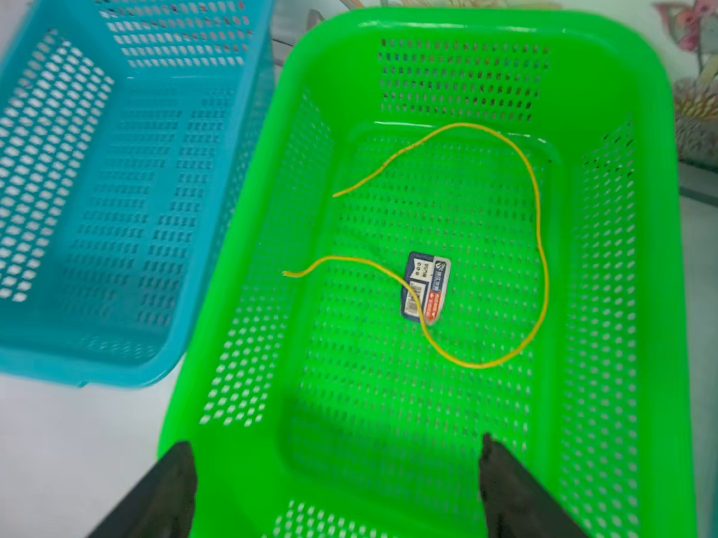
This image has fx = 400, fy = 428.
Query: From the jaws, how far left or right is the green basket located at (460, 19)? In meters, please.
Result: Right by 0.091 meters
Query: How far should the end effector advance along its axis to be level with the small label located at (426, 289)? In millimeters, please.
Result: About 211 millimeters
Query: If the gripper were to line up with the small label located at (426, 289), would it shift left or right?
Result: Right
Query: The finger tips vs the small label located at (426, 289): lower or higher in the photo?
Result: Lower
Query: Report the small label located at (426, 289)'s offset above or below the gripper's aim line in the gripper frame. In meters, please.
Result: Down by 0.085 meters
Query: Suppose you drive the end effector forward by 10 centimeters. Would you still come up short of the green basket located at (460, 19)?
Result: Yes
